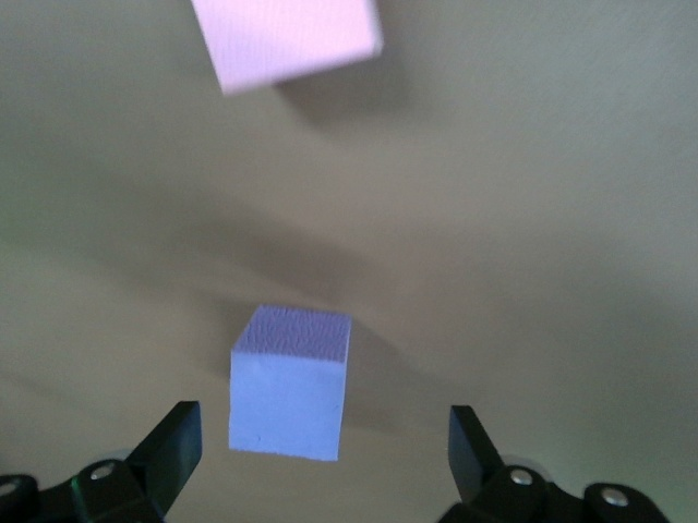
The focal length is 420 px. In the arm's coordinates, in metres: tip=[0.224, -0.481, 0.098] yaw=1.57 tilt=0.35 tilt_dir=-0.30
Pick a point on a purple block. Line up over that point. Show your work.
Purple block: pixel (289, 353)
Going straight down, the gripper lands at: (352, 297)
Gap right in the picture ≈ -0.028 m
Gap up in the picture ≈ -0.005 m
Picture right, in the arm's axes = (cos(yaw), sin(yaw)) = (cos(1.57), sin(1.57)) = (0.001, 1.000)
Picture up, in the arm's axes = (-sin(yaw), cos(yaw)) = (-1.000, 0.001)
Move = gap right × picture right + gap up × picture up = -0.028 × (0.001, 1.000) + (-0.005) × (-1.000, 0.001) = (0.005, -0.028) m
Target = tip + move = (0.224, -0.481) + (0.005, -0.028) = (0.229, -0.509) m
Distance to move = √(0.005² + (-0.028)²) = 0.028 m
Lined up before moving (within 0.02 m)? 0.028 ≥ 0.02, so no
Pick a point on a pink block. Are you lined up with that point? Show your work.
Pink block: pixel (263, 43)
Going straight down, the gripper lands at: (352, 297)
Gap right in the picture ≈ -0.022 m
Gap up in the picture ≈ 0.136 m
Picture right, in the arm's axes = (cos(yaw), sin(yaw)) = (cos(1.57), sin(1.57)) = (0.001, 1.000)
Picture up, in the arm's axes = (-sin(yaw), cos(yaw)) = (-1.000, 0.001)
Move = gap right × picture right + gap up × picture up = -0.022 × (0.001, 1.000) + 0.136 × (-1.000, 0.001) = (-0.136, -0.022) m
Target = tip + move = (0.224, -0.481) + (-0.136, -0.022) = (0.088, -0.503) m
Distance to move = √((-0.136)² + (-0.022)²) = 0.138 m
Lined up (within 0.02 m)? 0.138 ≥ 0.02, so no
